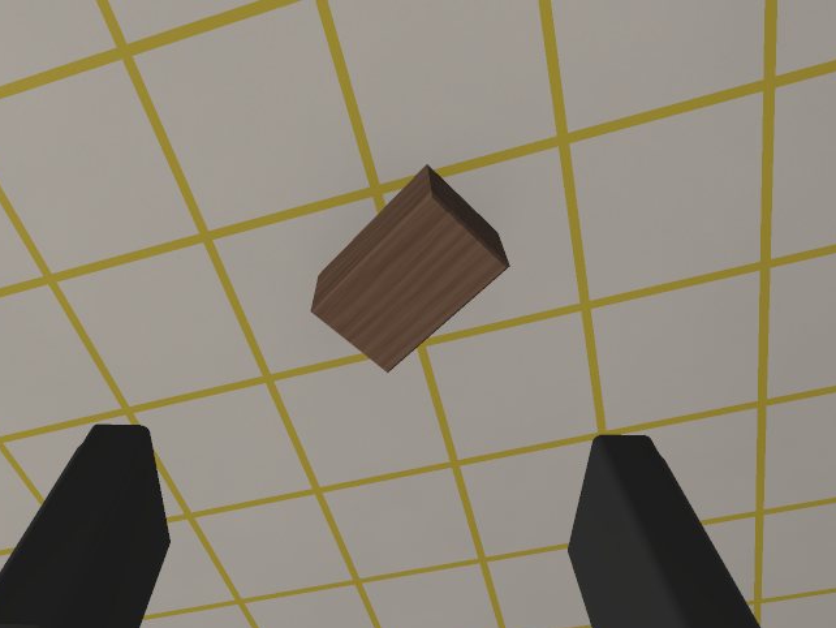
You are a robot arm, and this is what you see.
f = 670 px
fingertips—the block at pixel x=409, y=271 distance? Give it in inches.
The block at pixel x=409, y=271 is 1.9 inches away.
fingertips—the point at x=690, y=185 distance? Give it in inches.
The point at x=690, y=185 is 3.7 inches away.
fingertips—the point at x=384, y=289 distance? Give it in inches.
The point at x=384, y=289 is 1.8 inches away.
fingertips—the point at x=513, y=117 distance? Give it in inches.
The point at x=513, y=117 is 3.1 inches away.
